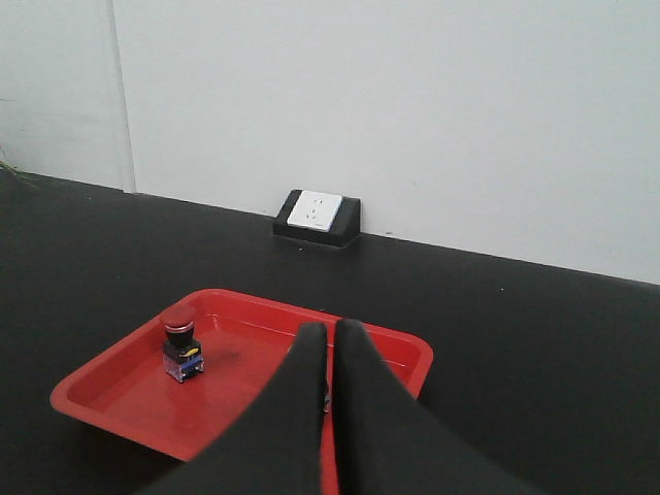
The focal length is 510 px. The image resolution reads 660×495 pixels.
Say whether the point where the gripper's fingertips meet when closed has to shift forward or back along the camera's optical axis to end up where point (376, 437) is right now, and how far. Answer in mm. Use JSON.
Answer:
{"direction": "back", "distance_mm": 48}

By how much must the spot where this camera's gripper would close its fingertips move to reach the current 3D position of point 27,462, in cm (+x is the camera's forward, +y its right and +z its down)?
(33.3, -26.7, 17.3)

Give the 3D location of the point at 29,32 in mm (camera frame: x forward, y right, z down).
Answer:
(1164, -679, -451)

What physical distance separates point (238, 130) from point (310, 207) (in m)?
0.23

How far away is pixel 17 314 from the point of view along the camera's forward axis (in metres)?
0.69

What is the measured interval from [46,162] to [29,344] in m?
0.81

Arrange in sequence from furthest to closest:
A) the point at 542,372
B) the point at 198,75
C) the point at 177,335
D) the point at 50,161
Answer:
the point at 50,161 → the point at 198,75 → the point at 542,372 → the point at 177,335

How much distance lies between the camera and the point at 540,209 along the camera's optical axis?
0.85 meters

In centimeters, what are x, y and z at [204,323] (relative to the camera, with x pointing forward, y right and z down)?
(67.0, -16.4, 12.0)

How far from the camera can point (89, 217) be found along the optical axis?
1.04 metres

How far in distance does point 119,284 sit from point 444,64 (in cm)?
61.6

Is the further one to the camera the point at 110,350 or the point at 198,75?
the point at 198,75

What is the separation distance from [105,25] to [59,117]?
275mm

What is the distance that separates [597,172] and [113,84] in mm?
970

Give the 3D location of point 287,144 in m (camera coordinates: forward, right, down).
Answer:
(0.999, -0.084, -0.170)

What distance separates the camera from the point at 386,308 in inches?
28.26

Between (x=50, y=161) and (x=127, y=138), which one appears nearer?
(x=127, y=138)

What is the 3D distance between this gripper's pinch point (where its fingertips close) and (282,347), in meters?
0.52

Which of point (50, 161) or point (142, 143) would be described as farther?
point (50, 161)

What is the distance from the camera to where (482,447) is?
1.582 ft

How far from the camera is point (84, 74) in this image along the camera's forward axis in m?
1.15

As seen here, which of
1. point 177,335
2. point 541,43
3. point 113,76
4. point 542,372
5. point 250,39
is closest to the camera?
point 177,335

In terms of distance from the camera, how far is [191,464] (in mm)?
65

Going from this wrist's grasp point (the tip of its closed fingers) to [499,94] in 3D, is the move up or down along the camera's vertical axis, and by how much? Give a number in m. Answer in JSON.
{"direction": "up", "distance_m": 0.247}

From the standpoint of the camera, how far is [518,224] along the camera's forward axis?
0.87 m

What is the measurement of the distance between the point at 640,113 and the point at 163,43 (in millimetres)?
864

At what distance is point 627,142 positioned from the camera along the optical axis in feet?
2.51
